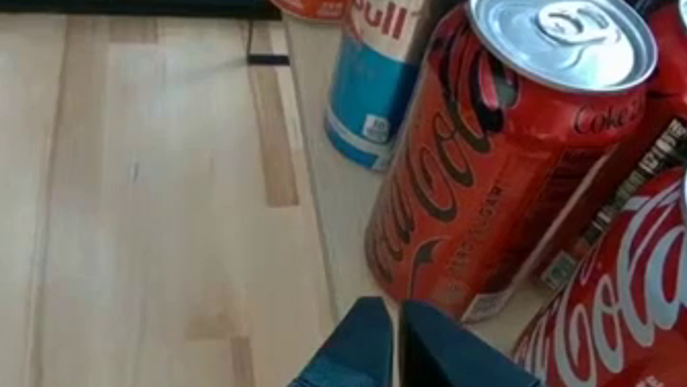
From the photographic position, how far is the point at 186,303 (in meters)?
0.406

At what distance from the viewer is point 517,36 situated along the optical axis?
180 millimetres

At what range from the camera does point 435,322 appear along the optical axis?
93mm

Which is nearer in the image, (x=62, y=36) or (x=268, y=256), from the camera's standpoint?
(x=268, y=256)

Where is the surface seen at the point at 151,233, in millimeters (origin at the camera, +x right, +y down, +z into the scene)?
(-125, 26, 432)

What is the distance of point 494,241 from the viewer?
8.25 inches

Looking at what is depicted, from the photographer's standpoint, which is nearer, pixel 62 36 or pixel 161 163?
pixel 161 163

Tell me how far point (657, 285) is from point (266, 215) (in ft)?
1.086

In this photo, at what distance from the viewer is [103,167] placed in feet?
1.503

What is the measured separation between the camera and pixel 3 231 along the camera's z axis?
0.414m

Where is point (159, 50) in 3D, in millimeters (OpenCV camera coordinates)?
(-148, -114, 539)

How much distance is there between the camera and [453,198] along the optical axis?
0.663 ft

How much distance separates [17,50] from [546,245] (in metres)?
0.446

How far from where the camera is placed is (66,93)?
494 millimetres

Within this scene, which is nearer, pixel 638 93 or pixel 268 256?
pixel 638 93

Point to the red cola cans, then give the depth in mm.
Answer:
[657,245], 153 mm

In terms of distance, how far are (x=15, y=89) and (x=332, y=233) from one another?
1.070 ft

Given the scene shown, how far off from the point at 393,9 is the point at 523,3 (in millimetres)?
59
